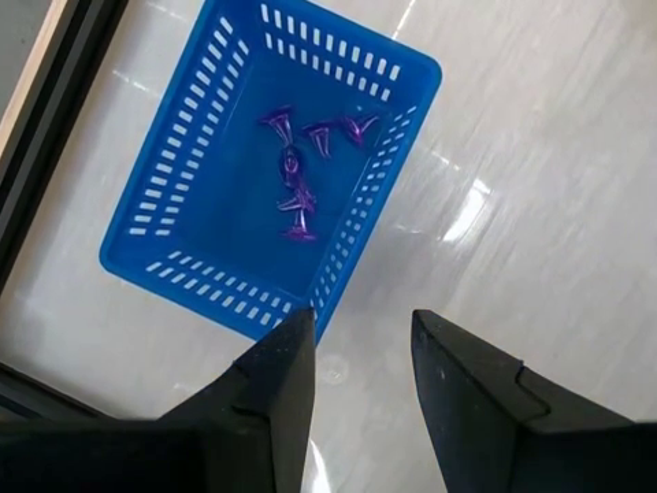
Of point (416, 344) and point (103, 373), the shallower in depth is point (416, 344).
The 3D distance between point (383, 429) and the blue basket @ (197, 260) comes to 0.152 m.
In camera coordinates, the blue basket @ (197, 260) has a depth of 0.254 m.
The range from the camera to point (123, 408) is 0.274 m.
